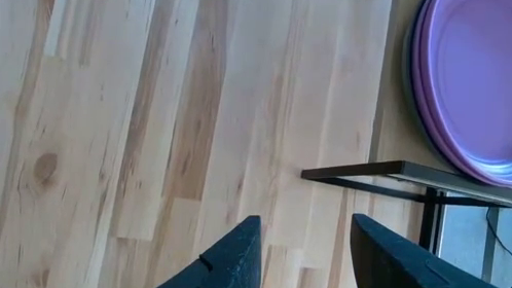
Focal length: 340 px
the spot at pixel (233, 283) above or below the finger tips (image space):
below
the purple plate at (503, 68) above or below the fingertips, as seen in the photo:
above
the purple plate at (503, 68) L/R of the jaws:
right
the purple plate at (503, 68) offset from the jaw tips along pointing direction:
22.4 cm
